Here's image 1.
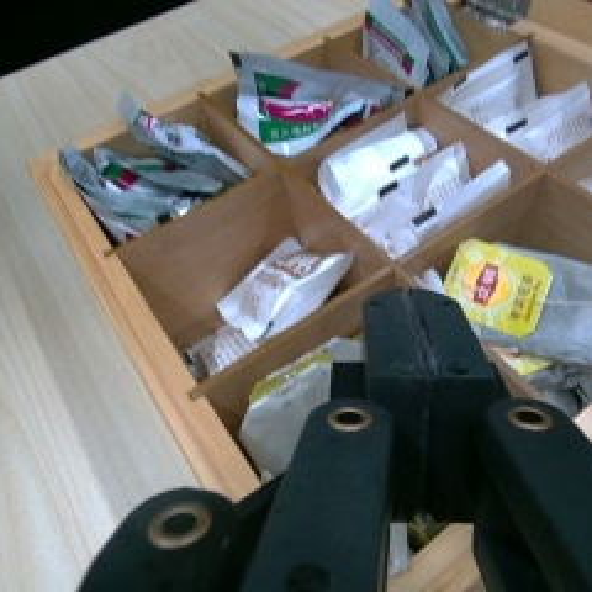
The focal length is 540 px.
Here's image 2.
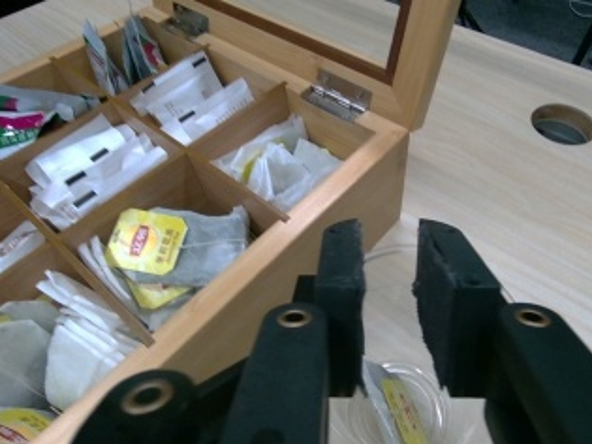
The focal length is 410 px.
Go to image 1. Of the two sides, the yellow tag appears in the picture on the right.
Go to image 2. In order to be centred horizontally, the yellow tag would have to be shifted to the right.
